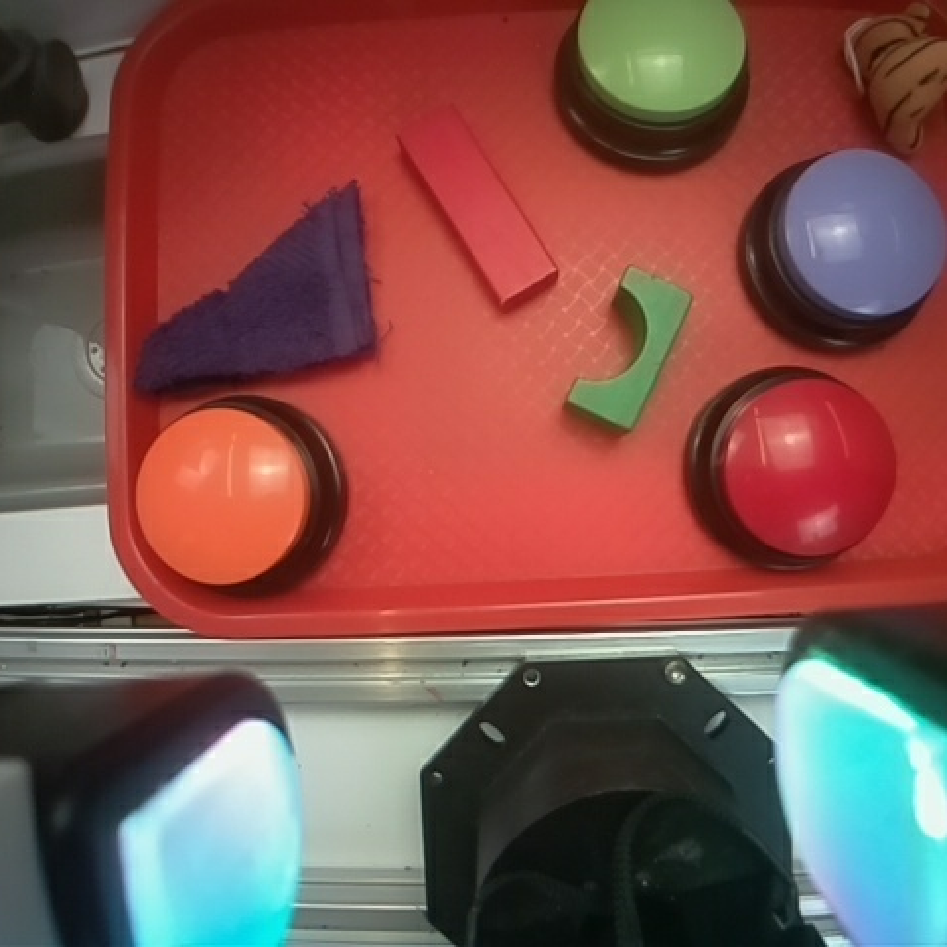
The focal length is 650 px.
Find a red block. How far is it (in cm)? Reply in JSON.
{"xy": [474, 204], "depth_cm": 28.1}
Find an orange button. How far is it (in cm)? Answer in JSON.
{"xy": [229, 494], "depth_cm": 24.9}
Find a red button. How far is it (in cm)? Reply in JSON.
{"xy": [800, 460], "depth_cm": 25.0}
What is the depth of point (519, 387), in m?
0.28
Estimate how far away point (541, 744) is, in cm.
24.3
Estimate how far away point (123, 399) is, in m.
0.27
